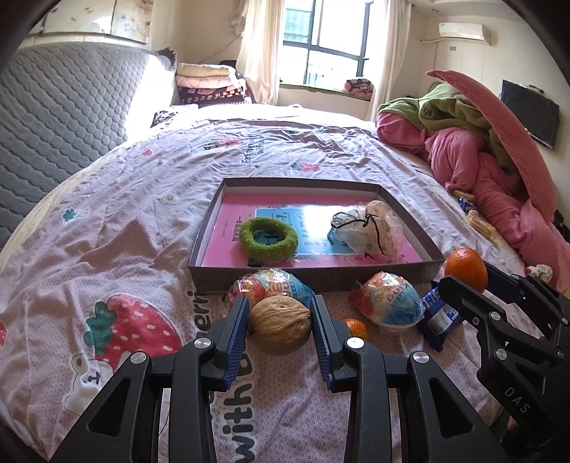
### What's the camera's distance to the surface at (250,84) in cm?
199.8 centimetres.

### What is the Euclidean distance between the blue packet at pixel (440,317) and the tied plastic bag at pixel (370,227) in cm?
13.6 centimetres.

### Work out how far the surface at (401,213) is from the camera's viewpoint. (in cm)
32.8 centimetres.

### Checking: how far is the small mandarin at pixel (356,327) from my camera right now in cm?
16.8 centimetres.

